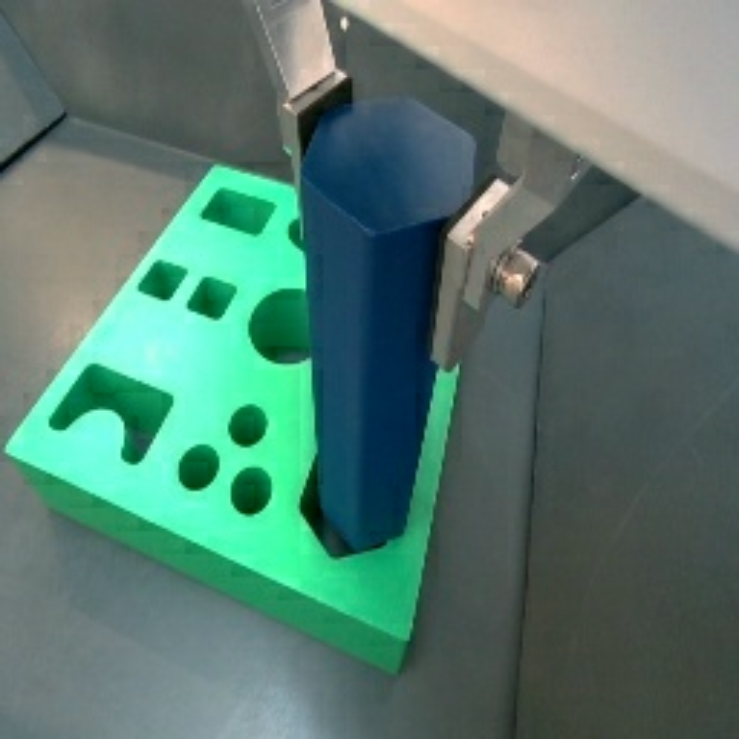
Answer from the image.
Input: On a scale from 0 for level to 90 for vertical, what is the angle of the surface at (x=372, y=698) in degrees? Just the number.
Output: 0
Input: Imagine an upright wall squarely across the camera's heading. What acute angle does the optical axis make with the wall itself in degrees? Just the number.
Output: 40
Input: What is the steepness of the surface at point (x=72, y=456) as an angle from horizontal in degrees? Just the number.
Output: 0
